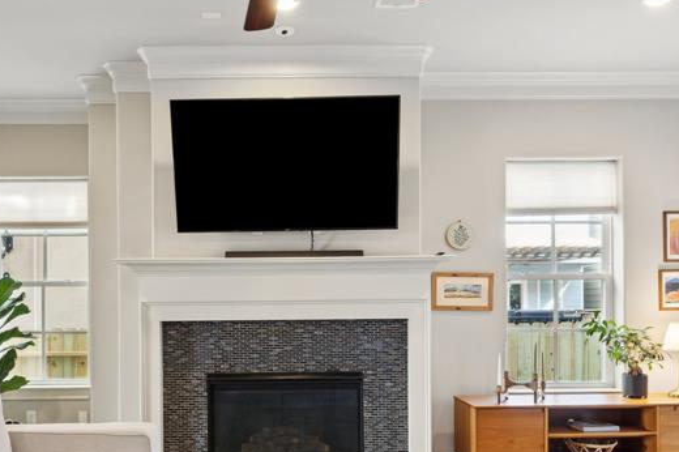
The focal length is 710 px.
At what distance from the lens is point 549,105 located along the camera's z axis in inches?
206

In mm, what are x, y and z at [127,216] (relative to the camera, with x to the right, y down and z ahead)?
(-1361, -58, 4532)

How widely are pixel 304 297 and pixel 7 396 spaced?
270cm

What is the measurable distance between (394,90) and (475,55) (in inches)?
23.3

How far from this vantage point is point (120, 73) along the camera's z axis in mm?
4666

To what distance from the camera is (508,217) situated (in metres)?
5.17

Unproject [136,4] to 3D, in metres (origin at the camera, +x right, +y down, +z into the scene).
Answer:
(-1.06, -1.13, 3.79)

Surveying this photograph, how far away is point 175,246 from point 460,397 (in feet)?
6.99

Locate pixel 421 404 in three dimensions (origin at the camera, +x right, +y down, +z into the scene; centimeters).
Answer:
(50, 110, 432)

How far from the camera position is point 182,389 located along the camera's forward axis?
4.31 m

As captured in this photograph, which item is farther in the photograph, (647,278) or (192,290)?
(647,278)

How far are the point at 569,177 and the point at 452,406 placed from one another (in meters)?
1.83

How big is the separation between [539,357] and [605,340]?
45 cm

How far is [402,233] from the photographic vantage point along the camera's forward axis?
4.57 meters

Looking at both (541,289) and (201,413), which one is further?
(541,289)

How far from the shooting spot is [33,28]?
4062 millimetres

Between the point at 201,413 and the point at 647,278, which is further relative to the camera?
the point at 647,278

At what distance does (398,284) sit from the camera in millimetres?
4402

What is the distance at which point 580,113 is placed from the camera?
525cm

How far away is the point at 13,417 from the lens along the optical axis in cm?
530

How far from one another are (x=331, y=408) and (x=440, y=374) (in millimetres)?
930
